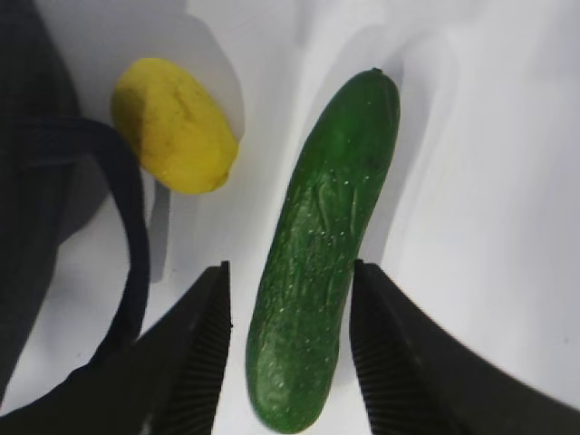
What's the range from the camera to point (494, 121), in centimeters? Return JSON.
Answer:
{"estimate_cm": 22.3}
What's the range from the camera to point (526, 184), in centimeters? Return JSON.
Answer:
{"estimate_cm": 22.2}
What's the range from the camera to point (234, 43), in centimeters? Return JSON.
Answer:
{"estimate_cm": 25.8}
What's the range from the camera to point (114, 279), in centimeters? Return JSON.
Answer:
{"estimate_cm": 30.1}
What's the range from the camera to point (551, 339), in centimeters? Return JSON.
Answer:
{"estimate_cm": 22.7}
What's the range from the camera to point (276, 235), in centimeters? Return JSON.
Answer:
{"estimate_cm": 23.2}
